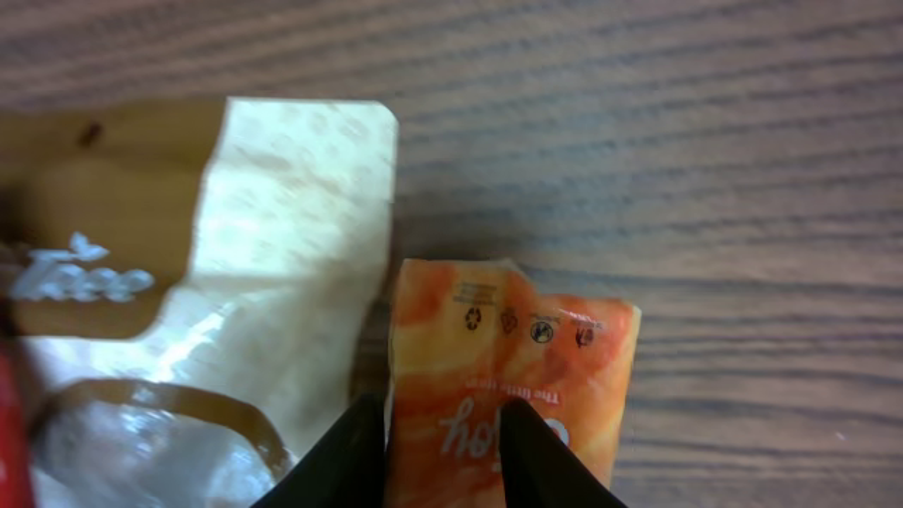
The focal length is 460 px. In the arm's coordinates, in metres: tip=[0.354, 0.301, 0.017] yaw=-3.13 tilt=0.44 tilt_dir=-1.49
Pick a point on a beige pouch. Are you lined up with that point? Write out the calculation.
Beige pouch: pixel (195, 216)
Spot straight below the gripper: (446, 419)
Error right in the picture ~ -0.060 m
Error up in the picture ~ 0.043 m
Picture right, in the arm's axes = (cos(yaw), sin(yaw)) = (cos(-3.13), sin(-3.13)) = (-1.000, -0.012)
Picture up, in the arm's axes = (-sin(yaw), cos(yaw)) = (0.012, -1.000)
Move = error right * picture right + error up * picture up = -0.060 * (-1.000, -0.012) + 0.043 * (0.012, -1.000) = (0.061, -0.042) m
Target = tip + move = (0.354, 0.301) + (0.061, -0.042) = (0.415, 0.259) m
Distance to move = sqrt(0.061**2 + (-0.042)**2) = 0.074 m
Lined up (within 0.02 m)? 0.074 >= 0.02, so no
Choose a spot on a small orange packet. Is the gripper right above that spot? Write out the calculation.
Small orange packet: pixel (497, 343)
Spot straight below the gripper: (446, 419)
Error right in the picture ~ 0.009 m
Error up in the picture ~ 0.018 m
Picture right, in the arm's axes = (cos(yaw), sin(yaw)) = (cos(-3.13), sin(-3.13)) = (-1.000, -0.012)
Picture up, in the arm's axes = (-sin(yaw), cos(yaw)) = (0.012, -1.000)
Move = error right * picture right + error up * picture up = 0.009 * (-1.000, -0.012) + 0.018 * (0.012, -1.000) = (-0.009, -0.018) m
Target = tip + move = (0.354, 0.301) + (-0.009, -0.018) = (0.345, 0.283) m
Distance to move = sqrt((-0.009)**2 + (-0.018)**2) = 0.02012 m
Lined up (within 0.02 m)? 0.02012 >= 0.02, so no
